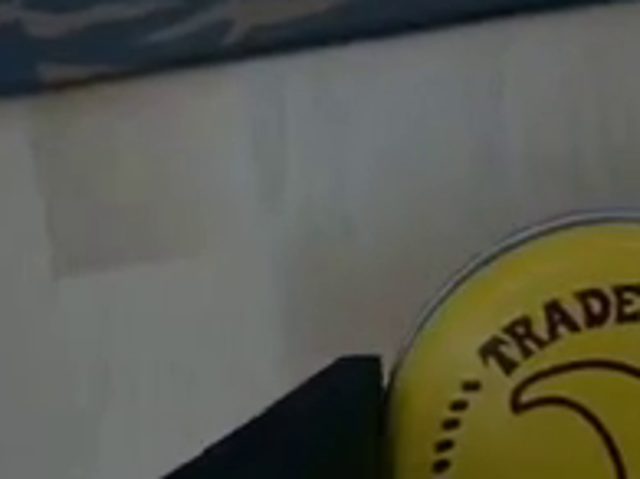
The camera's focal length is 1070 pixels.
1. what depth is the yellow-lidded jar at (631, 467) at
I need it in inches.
Approx. 3.6 in
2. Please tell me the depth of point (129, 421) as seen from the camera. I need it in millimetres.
Approx. 218 mm
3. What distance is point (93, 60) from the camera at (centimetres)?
Approx. 21.3 cm
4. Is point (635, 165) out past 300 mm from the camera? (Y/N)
N
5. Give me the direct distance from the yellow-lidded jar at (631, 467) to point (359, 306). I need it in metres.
Approx. 0.118 m
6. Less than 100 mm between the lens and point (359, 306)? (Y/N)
N
